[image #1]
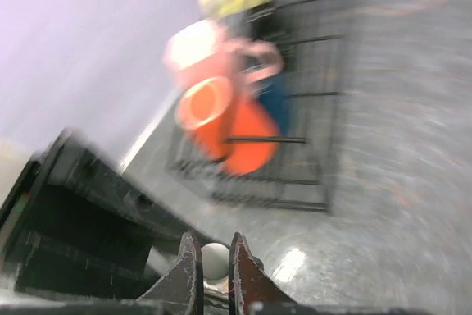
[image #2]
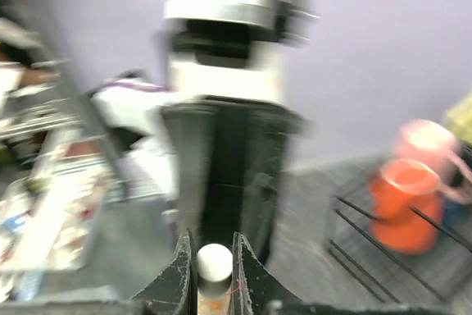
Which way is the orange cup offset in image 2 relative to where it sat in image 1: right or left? right
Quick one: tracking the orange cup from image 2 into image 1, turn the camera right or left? left
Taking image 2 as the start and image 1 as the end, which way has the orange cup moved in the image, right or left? left
